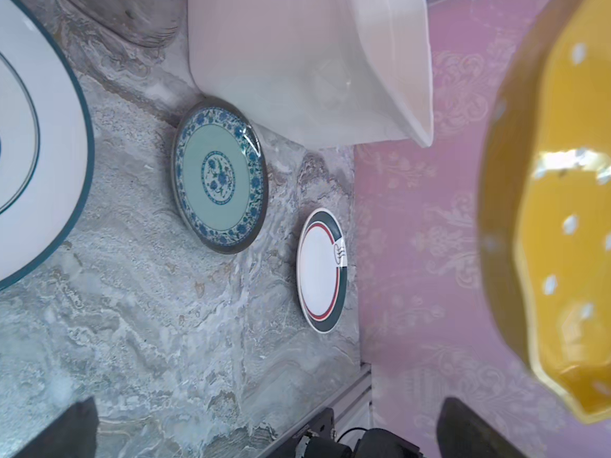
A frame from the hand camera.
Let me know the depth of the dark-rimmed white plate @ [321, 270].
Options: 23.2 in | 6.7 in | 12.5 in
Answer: 23.2 in
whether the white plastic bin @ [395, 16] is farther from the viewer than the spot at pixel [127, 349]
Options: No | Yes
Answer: Yes
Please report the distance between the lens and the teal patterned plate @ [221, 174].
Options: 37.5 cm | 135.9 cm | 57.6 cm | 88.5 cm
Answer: 37.5 cm
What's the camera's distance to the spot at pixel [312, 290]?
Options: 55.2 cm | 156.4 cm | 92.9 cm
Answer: 55.2 cm
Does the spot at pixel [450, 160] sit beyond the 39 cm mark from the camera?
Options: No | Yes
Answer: Yes
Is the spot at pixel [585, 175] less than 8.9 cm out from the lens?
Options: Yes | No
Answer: No
